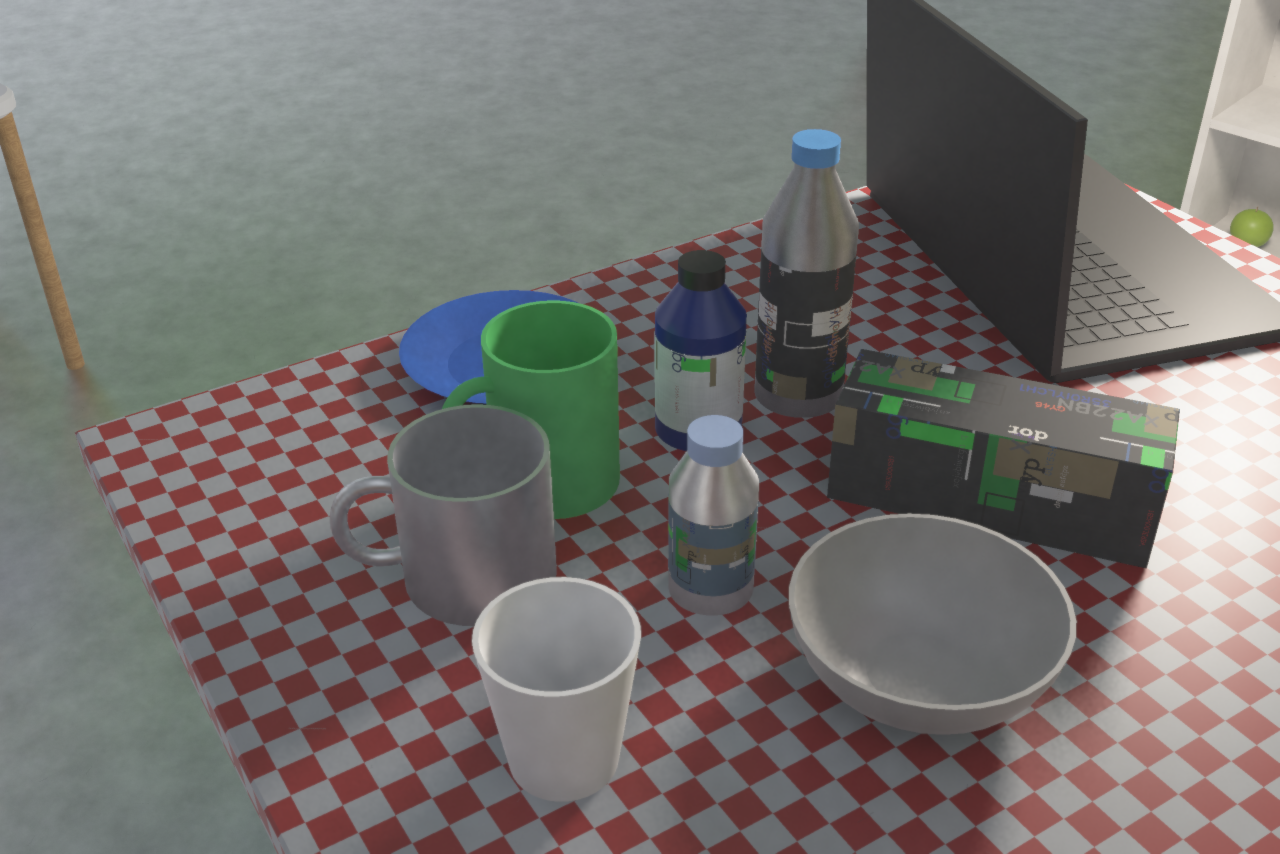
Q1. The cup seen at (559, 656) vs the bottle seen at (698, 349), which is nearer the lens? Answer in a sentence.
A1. It looks like the cup is nearer.

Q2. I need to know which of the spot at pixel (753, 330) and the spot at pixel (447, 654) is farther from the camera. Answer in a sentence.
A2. The spot at pixel (753, 330) sits farther back.

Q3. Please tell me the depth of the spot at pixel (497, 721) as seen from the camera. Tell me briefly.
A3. Close to 66.9 cm.

